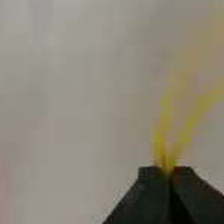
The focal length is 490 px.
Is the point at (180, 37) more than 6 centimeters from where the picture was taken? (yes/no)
Yes
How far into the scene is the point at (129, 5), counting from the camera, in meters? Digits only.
0.145
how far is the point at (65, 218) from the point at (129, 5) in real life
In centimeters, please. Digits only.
7.0
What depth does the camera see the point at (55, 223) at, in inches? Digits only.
6.2
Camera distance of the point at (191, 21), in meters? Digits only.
0.144
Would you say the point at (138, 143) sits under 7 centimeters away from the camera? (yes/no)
No
